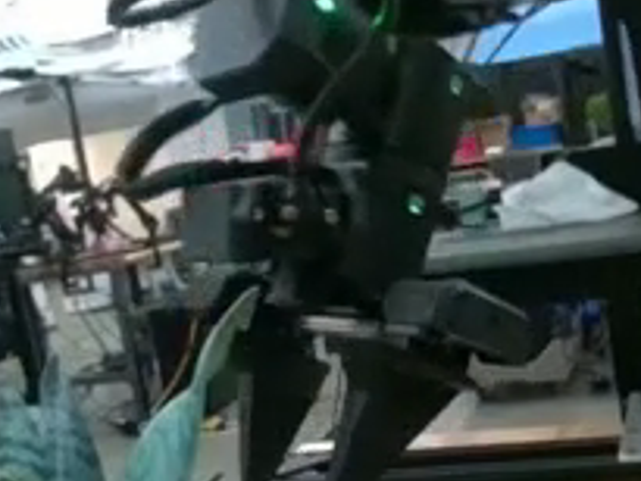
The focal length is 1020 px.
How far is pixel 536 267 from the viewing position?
1091 millimetres

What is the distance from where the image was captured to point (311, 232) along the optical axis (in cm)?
41.9

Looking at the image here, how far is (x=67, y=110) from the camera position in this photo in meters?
5.213

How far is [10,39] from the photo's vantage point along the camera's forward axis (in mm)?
5339

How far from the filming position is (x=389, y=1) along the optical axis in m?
0.438

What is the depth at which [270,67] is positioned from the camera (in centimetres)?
40.2

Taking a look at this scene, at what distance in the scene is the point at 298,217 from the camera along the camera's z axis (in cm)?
41.6

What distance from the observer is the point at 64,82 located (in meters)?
5.240

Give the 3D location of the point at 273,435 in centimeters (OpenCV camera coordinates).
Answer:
(-2.1, 8.8, 45.1)

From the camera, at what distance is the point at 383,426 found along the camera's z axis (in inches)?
16.84

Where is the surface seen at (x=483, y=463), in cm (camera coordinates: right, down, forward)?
(13.3, 18.3, 80.8)
